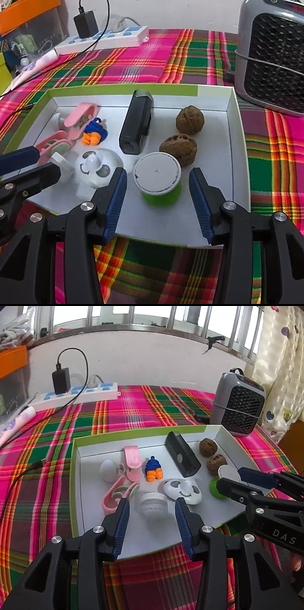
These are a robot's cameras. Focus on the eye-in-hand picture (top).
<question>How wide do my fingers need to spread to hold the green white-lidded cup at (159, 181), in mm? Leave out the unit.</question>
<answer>31</answer>
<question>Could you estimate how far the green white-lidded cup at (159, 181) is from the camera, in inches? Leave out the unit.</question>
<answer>4.5</answer>
